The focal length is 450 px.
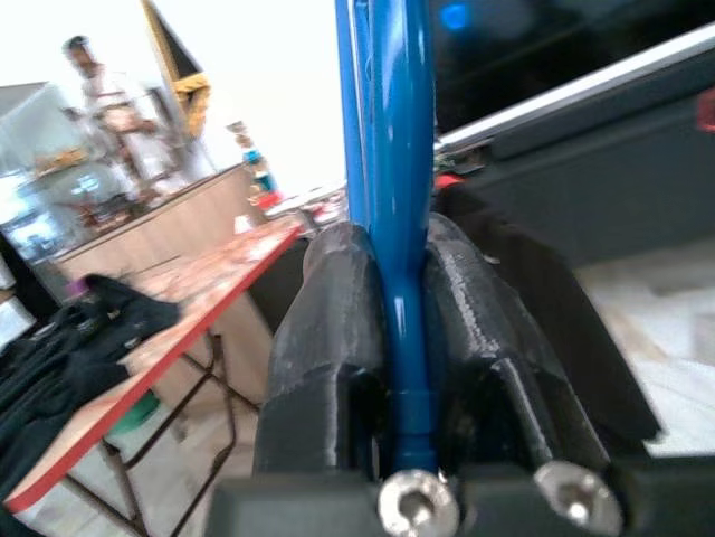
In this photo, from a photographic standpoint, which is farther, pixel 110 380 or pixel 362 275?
pixel 110 380

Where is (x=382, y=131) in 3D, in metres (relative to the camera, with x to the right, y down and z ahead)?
(0.004, -0.020, 0.069)

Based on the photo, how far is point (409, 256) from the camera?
74 millimetres

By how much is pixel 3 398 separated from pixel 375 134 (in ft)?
2.615

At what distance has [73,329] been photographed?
28.70 inches

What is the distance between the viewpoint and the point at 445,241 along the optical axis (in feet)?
0.262

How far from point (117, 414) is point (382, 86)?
63.8cm

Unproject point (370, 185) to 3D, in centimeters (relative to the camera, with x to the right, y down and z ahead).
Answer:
(0.2, -1.2, 7.3)

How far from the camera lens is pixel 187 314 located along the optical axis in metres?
0.768

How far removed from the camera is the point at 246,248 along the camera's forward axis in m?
0.955

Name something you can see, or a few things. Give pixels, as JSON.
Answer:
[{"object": "blue hanger", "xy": [399, 201]}]

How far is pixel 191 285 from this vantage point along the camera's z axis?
91.6 centimetres

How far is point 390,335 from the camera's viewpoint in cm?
7.2

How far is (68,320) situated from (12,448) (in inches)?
9.97

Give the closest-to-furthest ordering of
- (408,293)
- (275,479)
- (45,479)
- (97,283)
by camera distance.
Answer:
(275,479) → (408,293) → (45,479) → (97,283)

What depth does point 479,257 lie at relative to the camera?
7.7cm

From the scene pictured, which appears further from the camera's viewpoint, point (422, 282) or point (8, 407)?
point (8, 407)

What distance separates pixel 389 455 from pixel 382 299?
24mm
